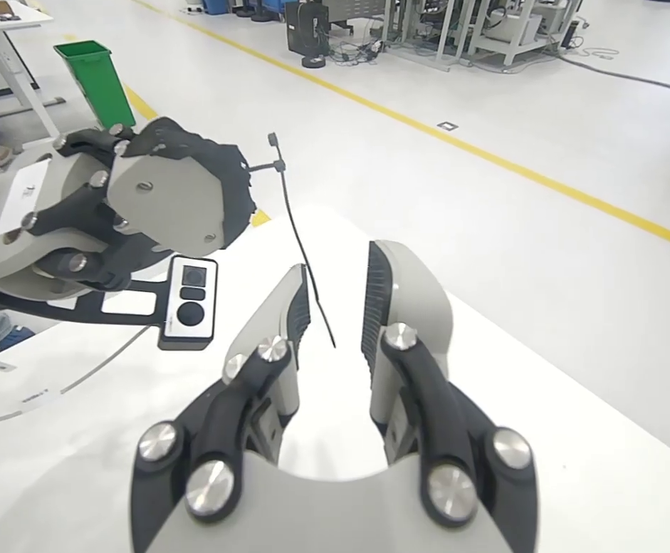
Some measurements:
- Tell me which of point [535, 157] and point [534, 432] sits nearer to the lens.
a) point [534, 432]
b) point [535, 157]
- a
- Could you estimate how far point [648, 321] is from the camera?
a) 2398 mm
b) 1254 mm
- b
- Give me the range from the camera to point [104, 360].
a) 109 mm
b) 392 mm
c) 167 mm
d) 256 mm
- b
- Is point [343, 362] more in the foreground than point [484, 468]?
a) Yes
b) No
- b
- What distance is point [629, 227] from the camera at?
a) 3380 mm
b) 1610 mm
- b
